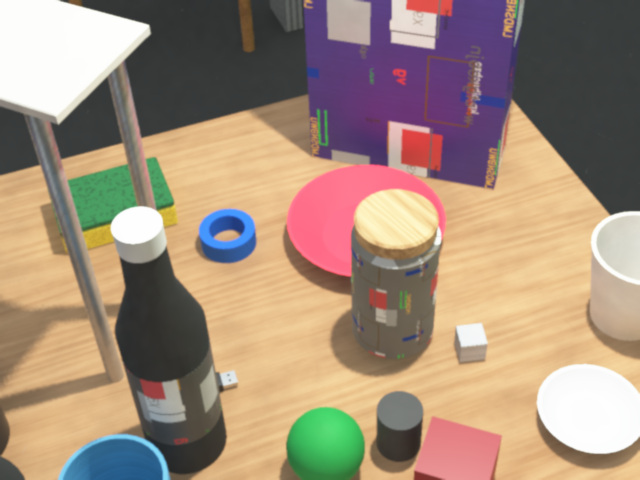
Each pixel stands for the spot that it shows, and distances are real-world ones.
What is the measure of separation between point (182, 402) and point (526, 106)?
171.0cm

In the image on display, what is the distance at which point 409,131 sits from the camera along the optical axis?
2.994 ft

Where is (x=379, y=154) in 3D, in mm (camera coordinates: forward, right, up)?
(944, 56, 81)

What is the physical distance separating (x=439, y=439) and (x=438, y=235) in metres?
0.149

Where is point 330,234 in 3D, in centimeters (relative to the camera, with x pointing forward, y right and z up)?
(89.3, 0.9, 0.5)

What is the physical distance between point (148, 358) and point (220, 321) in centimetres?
20.1

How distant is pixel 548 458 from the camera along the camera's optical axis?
73.3cm

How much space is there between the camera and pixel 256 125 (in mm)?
1009

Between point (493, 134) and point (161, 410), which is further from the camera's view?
point (493, 134)

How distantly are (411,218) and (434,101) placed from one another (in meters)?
0.192

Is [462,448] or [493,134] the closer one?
[462,448]

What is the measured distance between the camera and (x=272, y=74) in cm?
234.8

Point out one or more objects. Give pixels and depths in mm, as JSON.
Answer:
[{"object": "bowl", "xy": [590, 408], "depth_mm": 757}]

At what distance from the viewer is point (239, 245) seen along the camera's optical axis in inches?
34.13

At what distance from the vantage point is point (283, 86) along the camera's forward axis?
2.315 metres

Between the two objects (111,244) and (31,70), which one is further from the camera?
(111,244)

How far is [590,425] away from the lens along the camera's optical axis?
29.39 inches

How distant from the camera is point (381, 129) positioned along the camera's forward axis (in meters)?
0.921
